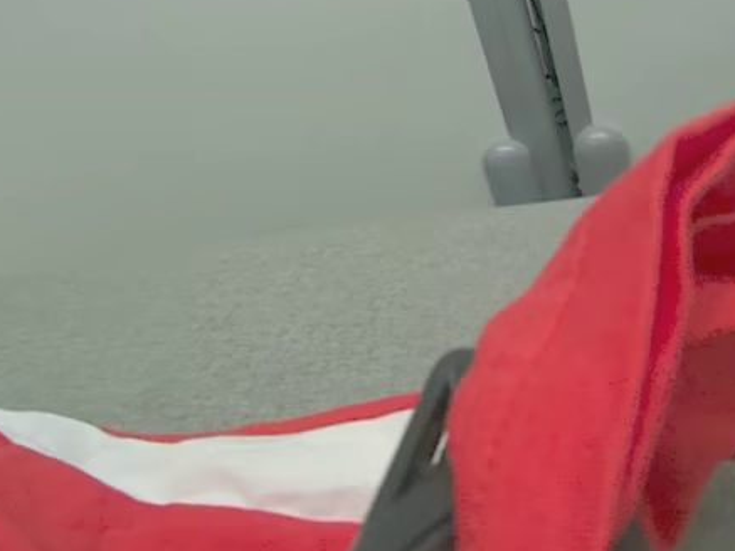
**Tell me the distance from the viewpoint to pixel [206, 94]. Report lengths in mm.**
Roughly 661 millimeters.

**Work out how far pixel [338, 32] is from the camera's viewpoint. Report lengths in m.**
I'd say 0.591 meters.

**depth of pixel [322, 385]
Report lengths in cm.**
About 26.1 centimeters.

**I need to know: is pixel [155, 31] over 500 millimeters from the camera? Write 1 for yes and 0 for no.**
1

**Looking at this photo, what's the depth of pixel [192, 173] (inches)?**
28.3 inches or so.

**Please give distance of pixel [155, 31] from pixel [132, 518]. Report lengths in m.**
Best guess: 0.500 meters.

